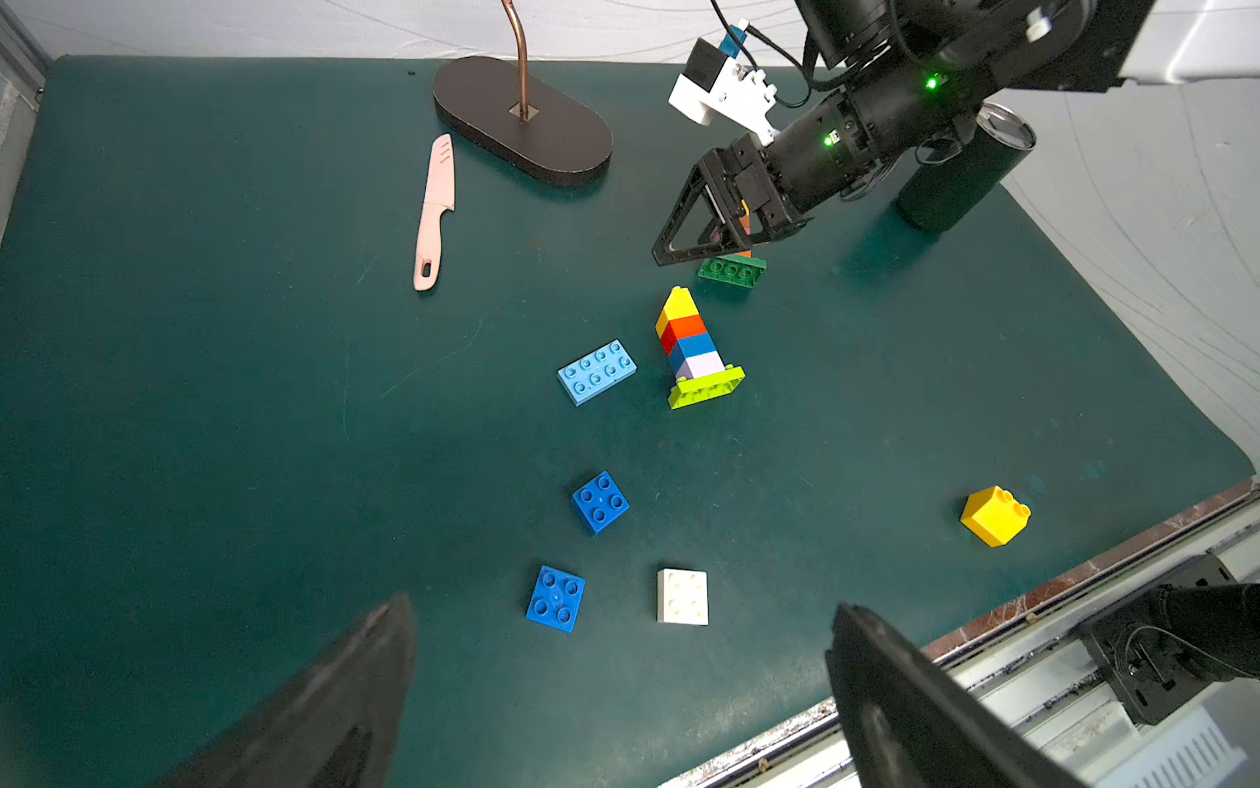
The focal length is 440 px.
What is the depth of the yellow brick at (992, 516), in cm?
34.9
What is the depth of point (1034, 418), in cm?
45.9
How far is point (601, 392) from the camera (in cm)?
38.2
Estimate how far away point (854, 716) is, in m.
0.089
